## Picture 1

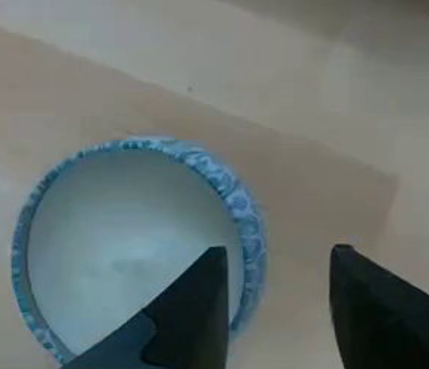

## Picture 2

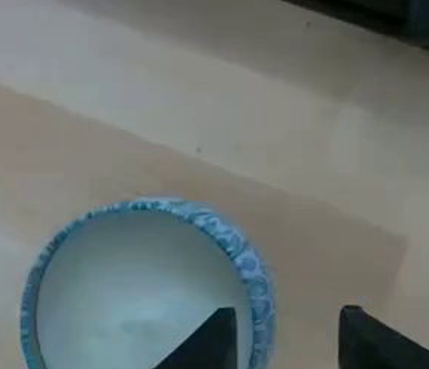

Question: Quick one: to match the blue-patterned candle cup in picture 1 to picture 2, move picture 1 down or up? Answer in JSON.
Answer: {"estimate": "down"}

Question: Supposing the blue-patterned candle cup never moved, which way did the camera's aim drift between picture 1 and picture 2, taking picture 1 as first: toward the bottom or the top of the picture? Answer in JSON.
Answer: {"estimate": "the top"}

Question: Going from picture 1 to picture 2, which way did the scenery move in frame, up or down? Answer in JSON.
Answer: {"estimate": "down"}

